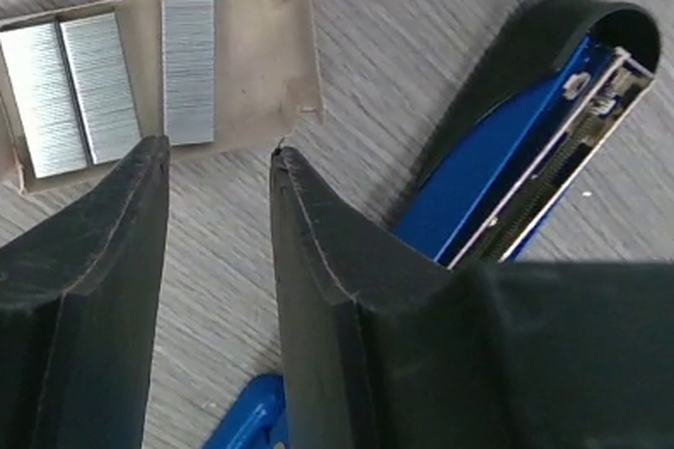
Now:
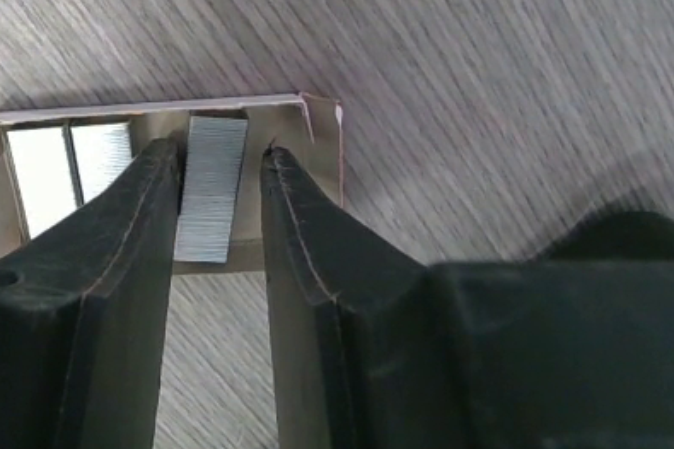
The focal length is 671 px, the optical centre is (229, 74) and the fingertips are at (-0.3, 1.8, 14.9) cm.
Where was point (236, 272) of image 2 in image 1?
[221, 154]
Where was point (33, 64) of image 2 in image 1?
out of view
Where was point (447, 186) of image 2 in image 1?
[381, 20]
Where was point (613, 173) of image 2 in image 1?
out of view
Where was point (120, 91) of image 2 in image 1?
out of view
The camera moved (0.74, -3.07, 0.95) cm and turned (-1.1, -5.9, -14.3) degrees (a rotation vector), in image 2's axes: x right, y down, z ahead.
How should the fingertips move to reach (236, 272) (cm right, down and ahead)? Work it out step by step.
Same point in image 1: (221, 154)
Lens distortion: small
Without the rotation = (221, 154) rotated by (1.1, 5.9, 14.3) degrees = (272, 145)
Parallax in y = 145 − 272 = -127 px
Pixels from centre = 145 − 74 = 71 px
Depth = (focal length × move down − pixels from centre × move ahead) / parallax = (671 × (-3.07) − 71 × 0.95) / (-127) = (-2059.97 − 67.45) / (-127) = -2127.42 / (-127) = 16.8 cm
Right of the camera = (x − centre x) × depth / focal length = (236 − 229) × 16.8 / 671 = 0.2 cm
Down from the camera = (y − centre y) × depth / focal length = (272 − 74) × 16.8 / 671 = 5.0 cm
Offset = (right, down, depth) − fingertips = (0.2, 5.0, 16.8) − (-0.3, 1.8, 14.9) = (0.5, 3.2, 1.9) cm
Between the fingers? no
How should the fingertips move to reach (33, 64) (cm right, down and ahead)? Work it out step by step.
Same point in image 1: out of view, so can't triangulate
Depth ≈ 14.4 cm
Right of the camera = (x − centre x) × depth / focal length = (33 − 229) × 14.4 / 671 = -4.2 cm
Down from the camera = (y − centre y) × depth / focal length = (64 − 74) × 14.4 / 671 = -0.2 cm
Offset = (right, down, depth) − fingertips = (-4.2, -0.2, 14.4) − (-0.3, 1.8, 14.9) = (-3.9, -2.0, -0.5) cm
Between the fingers? maybe
